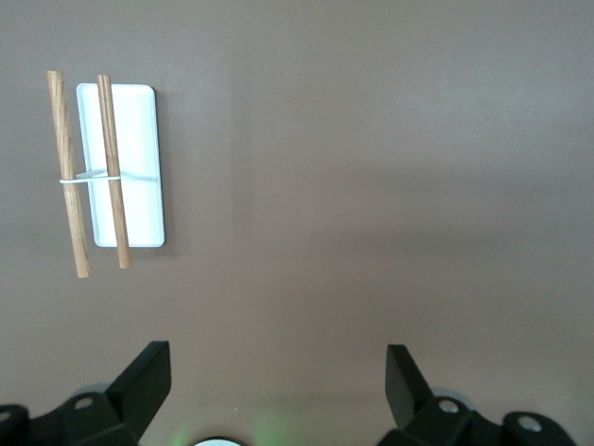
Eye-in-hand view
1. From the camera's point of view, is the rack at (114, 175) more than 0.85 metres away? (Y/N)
N
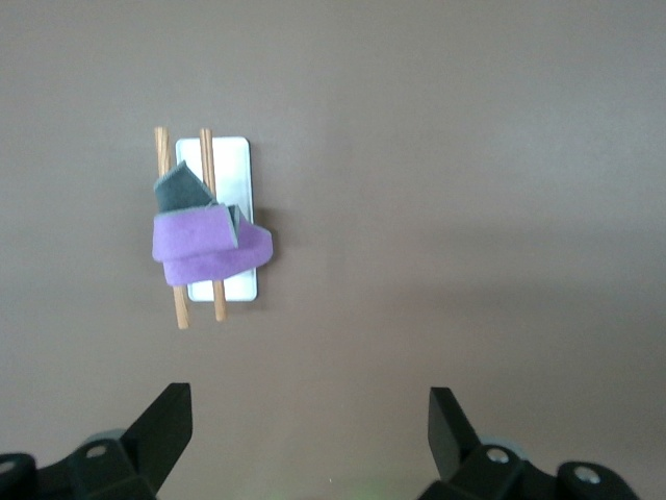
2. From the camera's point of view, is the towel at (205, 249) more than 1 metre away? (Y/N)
N
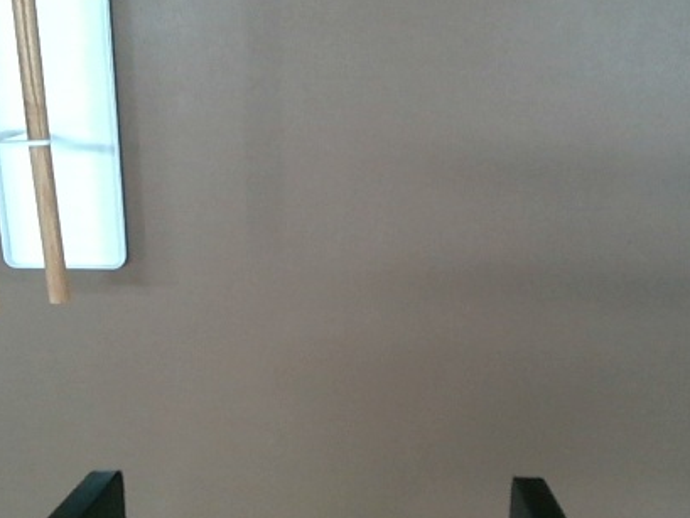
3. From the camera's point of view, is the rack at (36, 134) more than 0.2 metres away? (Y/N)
Y
